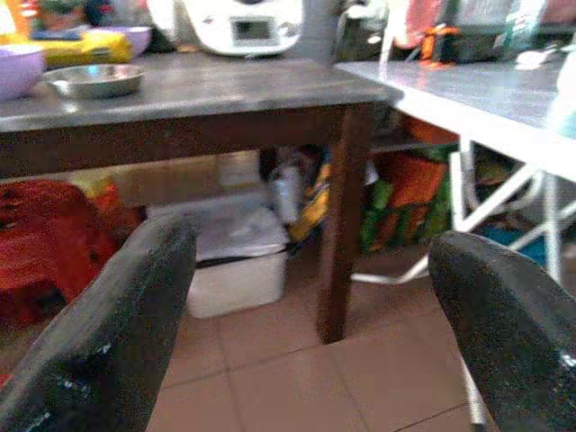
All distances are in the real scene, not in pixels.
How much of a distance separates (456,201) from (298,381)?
0.595 meters

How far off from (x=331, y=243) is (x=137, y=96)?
0.495m

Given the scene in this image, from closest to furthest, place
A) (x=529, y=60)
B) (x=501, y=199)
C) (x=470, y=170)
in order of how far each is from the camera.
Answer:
1. (x=501, y=199)
2. (x=470, y=170)
3. (x=529, y=60)

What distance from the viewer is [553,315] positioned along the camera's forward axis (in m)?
0.063

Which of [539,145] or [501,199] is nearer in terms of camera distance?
[539,145]

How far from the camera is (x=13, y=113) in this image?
49.6 cm

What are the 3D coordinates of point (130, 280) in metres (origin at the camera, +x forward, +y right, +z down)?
(0.068, -0.030, 0.012)

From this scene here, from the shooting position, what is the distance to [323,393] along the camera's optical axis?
911 mm

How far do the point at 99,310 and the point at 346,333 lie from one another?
1.065 m

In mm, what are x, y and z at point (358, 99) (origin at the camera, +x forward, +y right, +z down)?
(640, 120, -204)

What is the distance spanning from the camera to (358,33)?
1.057 meters

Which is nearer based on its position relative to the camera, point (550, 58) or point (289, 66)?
point (289, 66)

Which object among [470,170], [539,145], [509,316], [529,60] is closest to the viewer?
[509,316]

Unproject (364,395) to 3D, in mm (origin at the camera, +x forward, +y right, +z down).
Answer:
(905, 184, 450)

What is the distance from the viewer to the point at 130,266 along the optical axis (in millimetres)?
71

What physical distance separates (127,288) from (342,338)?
1.047 metres

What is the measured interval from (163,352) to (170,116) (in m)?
0.525

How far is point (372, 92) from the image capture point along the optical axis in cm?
64.6

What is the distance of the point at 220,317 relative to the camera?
43.91 inches

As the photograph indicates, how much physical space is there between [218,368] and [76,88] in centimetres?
74.6

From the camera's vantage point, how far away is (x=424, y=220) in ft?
4.171

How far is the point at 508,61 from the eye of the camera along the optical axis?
0.954m
